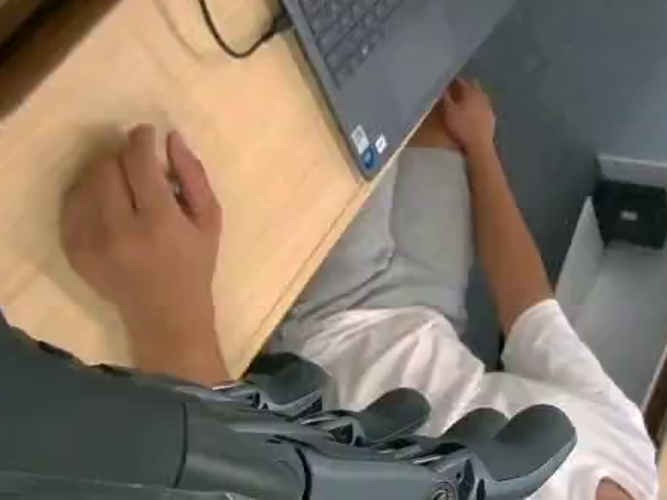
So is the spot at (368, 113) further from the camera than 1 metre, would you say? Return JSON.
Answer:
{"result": false}
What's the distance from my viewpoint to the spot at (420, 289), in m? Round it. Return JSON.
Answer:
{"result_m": 1.00}
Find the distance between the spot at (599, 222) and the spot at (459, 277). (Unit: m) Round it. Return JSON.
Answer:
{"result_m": 2.31}
